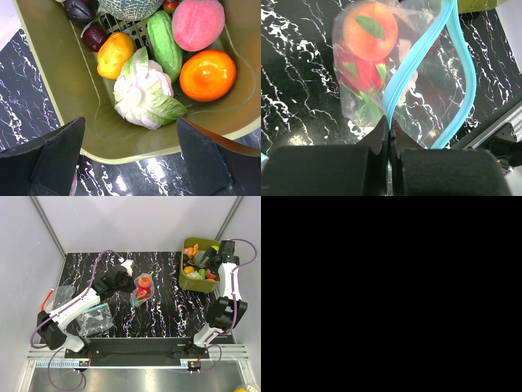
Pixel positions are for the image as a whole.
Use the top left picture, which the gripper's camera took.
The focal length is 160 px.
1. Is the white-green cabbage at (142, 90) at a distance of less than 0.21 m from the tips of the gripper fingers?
yes
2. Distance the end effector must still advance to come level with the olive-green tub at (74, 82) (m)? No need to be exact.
0.12
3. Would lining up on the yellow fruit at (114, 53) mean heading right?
no
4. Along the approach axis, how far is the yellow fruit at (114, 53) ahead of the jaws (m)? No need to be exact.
0.16
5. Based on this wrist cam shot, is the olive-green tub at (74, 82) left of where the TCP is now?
yes
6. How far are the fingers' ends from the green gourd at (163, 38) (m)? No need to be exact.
0.17
